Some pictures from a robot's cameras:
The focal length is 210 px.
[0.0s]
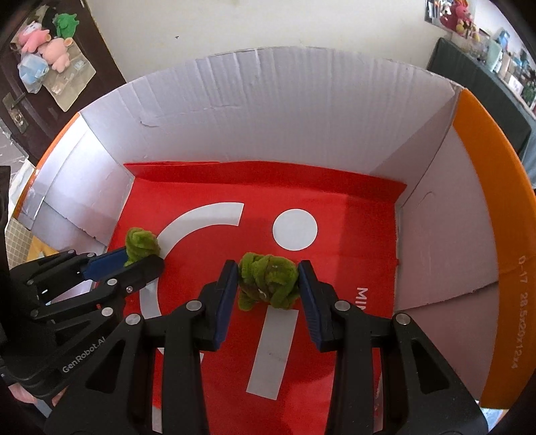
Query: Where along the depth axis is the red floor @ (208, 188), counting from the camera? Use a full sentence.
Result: The photo places the red floor @ (208, 188) at a depth of 7.1 inches.
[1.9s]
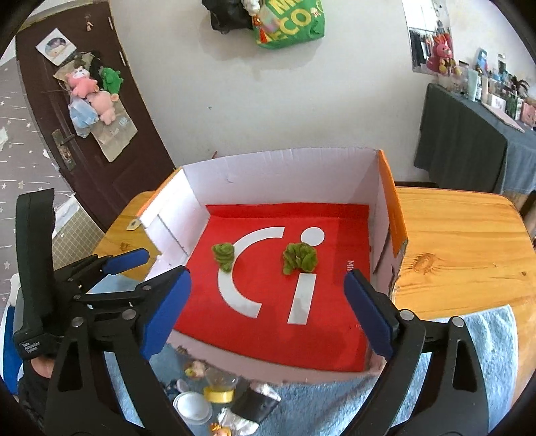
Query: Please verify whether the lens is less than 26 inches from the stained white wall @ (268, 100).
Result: no
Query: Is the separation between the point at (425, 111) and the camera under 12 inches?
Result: no
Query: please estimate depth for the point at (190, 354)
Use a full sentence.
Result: In this image, the depth of the point at (190, 354) is roughly 6.1 inches.
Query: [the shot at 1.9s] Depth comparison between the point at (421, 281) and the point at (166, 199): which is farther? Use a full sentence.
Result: Depth comparison of the point at (421, 281) and the point at (166, 199): the farther is the point at (166, 199).
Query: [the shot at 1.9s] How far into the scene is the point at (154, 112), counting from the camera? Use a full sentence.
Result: The distance between the lens and the point at (154, 112) is 49.0 inches.
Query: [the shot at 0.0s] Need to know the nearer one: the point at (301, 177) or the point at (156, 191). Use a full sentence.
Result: Of the point at (301, 177) and the point at (156, 191), the shallower in depth is the point at (301, 177).
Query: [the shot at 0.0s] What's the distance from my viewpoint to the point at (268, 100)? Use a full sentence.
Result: Seen from the camera, the point at (268, 100) lies at a depth of 4.2 inches.
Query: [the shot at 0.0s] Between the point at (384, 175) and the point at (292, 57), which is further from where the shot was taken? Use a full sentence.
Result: Between the point at (292, 57) and the point at (384, 175), the greater distance from the camera belongs to the point at (384, 175).
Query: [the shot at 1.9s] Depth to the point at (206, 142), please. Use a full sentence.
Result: The point at (206, 142) appears at a camera distance of 53.5 inches.
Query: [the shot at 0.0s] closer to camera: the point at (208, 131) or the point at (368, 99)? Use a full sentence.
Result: Checking the point at (208, 131) against the point at (368, 99), the one with less depth is the point at (368, 99).
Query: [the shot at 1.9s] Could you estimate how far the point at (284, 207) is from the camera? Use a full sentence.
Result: The estimated depth of the point at (284, 207) from the camera is 11.6 inches.
